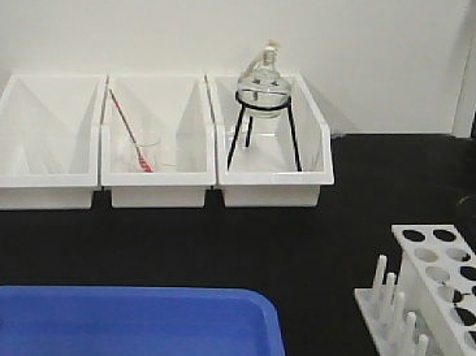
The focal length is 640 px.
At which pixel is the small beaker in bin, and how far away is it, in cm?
(133, 163), 98.3 cm
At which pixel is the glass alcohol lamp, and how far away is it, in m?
(263, 91), 0.936 m
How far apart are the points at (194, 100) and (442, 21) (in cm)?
41.4
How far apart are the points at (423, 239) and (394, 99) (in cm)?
41.9
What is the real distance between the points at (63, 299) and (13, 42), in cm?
45.5
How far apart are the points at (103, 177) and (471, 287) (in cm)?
45.3
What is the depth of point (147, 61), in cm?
102.9
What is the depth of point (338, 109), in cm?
106.7
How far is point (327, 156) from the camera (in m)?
0.865
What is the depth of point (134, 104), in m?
1.048
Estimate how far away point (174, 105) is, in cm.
104.7
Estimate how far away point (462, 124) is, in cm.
107.8
